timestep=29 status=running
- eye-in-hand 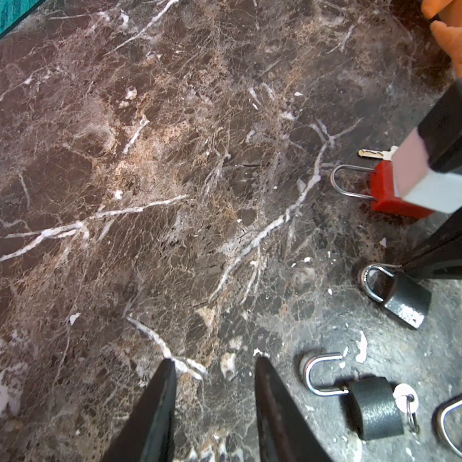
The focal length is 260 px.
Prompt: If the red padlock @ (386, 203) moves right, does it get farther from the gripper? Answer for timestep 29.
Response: yes

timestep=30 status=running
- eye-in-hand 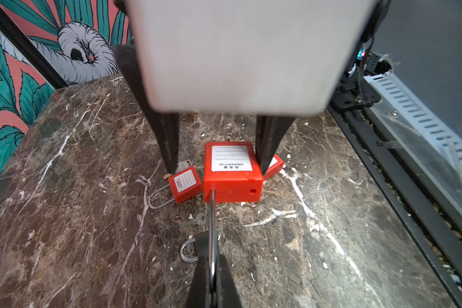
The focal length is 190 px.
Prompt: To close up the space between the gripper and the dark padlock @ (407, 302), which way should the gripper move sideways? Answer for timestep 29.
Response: right

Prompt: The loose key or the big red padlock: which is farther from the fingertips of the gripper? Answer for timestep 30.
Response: the loose key

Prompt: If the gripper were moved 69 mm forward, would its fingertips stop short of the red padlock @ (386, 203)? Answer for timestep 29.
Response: yes

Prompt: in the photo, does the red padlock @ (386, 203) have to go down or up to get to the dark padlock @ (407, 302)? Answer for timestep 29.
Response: down

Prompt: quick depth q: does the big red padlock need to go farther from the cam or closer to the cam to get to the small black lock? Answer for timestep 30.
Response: farther

